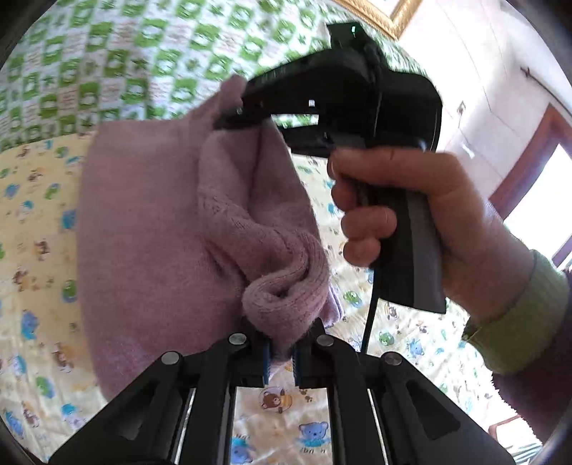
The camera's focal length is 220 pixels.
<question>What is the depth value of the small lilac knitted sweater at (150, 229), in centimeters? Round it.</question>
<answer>14 cm</answer>
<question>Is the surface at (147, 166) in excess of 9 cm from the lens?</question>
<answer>yes</answer>
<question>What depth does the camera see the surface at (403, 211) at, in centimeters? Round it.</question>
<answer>10 cm</answer>
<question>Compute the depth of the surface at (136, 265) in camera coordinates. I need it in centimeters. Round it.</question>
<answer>13 cm</answer>
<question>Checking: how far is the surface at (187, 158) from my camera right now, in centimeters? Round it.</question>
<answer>17 cm</answer>
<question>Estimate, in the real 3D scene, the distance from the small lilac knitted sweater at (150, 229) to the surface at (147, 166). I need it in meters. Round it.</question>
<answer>0.06 m</answer>
